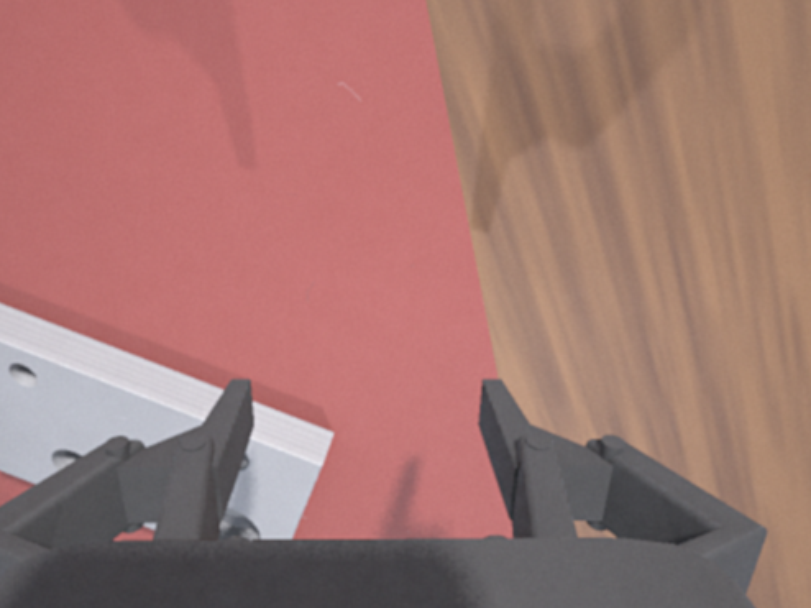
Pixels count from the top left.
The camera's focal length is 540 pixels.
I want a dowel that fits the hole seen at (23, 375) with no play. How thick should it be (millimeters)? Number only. 12
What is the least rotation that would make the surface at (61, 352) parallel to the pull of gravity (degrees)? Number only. 1
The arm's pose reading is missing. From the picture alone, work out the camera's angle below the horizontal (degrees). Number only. 56
